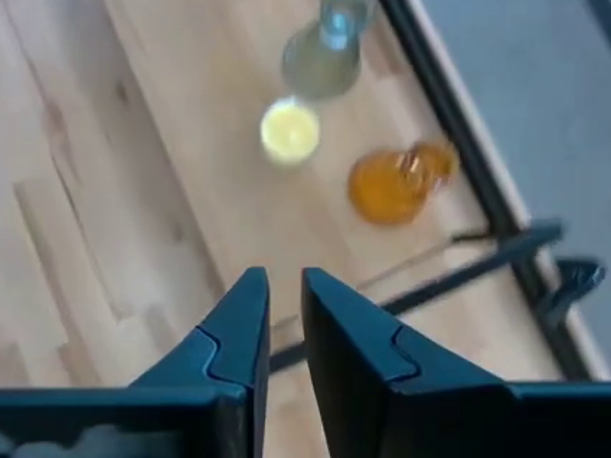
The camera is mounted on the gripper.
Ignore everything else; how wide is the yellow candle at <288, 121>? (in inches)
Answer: I'd put it at 1.8 in.
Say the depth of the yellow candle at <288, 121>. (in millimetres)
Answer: That's 373 mm.
